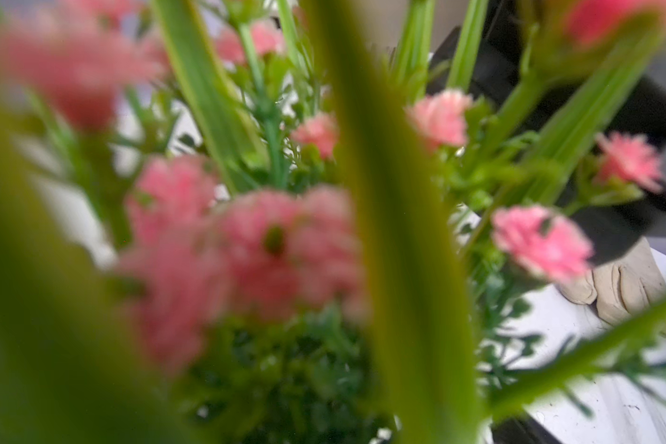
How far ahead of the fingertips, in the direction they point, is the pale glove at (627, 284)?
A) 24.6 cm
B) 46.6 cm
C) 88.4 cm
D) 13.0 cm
A)
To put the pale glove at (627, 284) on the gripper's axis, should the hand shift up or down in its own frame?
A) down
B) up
A)
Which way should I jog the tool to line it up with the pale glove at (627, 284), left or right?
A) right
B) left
A)
